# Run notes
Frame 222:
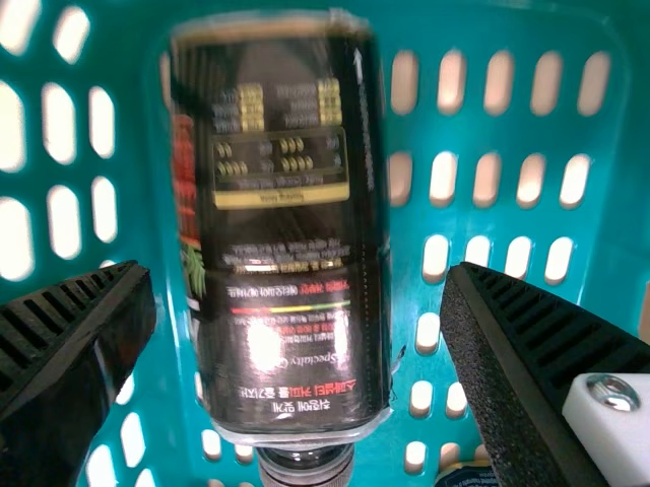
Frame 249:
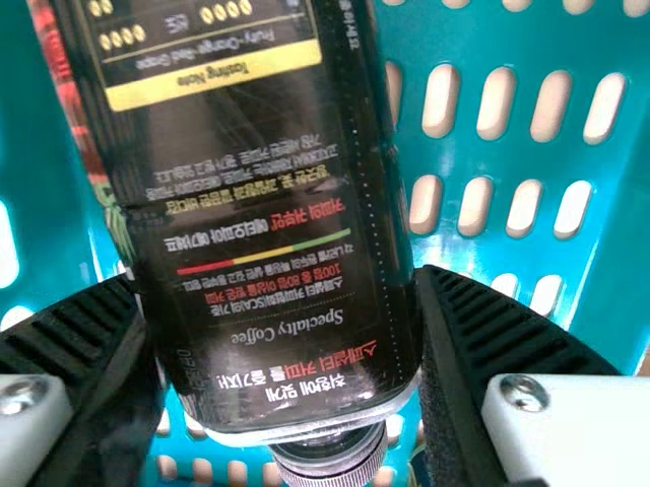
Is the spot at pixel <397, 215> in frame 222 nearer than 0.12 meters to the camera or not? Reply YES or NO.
NO
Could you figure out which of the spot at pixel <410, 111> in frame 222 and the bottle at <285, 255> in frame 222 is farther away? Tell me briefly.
The spot at pixel <410, 111> in frame 222 sits farther back.
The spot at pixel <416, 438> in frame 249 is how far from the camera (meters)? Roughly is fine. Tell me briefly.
About 0.19 meters from the camera.
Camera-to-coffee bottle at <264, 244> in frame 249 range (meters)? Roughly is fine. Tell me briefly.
Roughly 0.08 meters from the viewpoint.
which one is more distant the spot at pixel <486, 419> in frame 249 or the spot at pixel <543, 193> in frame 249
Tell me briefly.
The spot at pixel <543, 193> in frame 249, by depth.
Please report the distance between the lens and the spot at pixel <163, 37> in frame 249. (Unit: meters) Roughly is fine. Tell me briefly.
Depth: 0.07 meters.
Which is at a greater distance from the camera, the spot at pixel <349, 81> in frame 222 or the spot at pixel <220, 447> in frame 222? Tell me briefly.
The spot at pixel <220, 447> in frame 222, I'd say.
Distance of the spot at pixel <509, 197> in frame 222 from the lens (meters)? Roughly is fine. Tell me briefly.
I'd say 0.16 meters.
